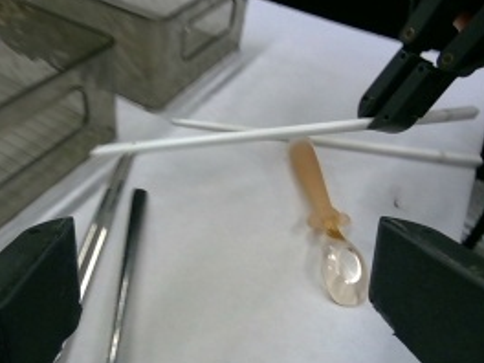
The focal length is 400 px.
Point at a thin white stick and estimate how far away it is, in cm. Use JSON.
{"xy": [446, 160], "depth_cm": 31.7}
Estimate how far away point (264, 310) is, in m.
0.219
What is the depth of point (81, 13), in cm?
29.8
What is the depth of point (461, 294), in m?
0.071
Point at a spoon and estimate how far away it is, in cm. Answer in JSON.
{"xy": [347, 277], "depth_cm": 23.6}
